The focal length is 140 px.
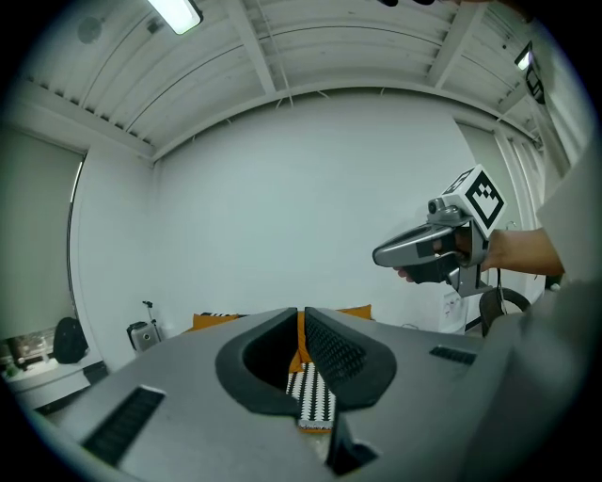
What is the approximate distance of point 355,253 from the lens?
1.148 m

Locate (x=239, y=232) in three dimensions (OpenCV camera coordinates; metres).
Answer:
(-0.616, -0.079, 1.314)

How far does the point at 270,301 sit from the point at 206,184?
147.9cm

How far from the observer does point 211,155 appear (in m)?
1.453

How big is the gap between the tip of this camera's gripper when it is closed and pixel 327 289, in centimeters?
113.0

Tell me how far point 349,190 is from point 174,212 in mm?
2107

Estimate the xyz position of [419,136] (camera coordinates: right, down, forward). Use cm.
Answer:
(128.9, -113.9, 109.9)

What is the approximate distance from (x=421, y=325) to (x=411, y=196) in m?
1.199

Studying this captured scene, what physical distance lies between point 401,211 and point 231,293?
1.766m

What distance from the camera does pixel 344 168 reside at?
1.212 metres

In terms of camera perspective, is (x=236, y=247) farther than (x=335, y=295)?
Yes

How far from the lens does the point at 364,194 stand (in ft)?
3.838

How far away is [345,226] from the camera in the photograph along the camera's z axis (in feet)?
3.856

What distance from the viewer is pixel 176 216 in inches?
57.59

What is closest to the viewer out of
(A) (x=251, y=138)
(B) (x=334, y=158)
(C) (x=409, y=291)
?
(C) (x=409, y=291)

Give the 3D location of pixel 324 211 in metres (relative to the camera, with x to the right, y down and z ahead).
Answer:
(0.191, -0.250, 1.211)

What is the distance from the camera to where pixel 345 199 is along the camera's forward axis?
3.910 feet

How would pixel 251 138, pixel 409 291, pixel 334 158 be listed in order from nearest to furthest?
1. pixel 409 291
2. pixel 334 158
3. pixel 251 138

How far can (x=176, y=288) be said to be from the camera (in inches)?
54.55

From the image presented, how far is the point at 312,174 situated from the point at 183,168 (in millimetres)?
1803

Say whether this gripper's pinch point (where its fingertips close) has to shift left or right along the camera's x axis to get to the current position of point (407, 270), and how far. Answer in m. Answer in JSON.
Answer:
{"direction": "right", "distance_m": 0.156}

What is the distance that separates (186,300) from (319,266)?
5.308 ft

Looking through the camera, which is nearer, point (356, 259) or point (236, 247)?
point (356, 259)

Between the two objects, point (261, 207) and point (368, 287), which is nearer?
point (368, 287)

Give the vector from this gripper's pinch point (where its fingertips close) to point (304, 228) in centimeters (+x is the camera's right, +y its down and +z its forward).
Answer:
(0.4, -15.7, 111.6)

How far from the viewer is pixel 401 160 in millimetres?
1128

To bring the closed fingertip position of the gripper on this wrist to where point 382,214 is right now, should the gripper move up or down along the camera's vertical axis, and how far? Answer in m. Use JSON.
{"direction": "up", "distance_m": 0.279}
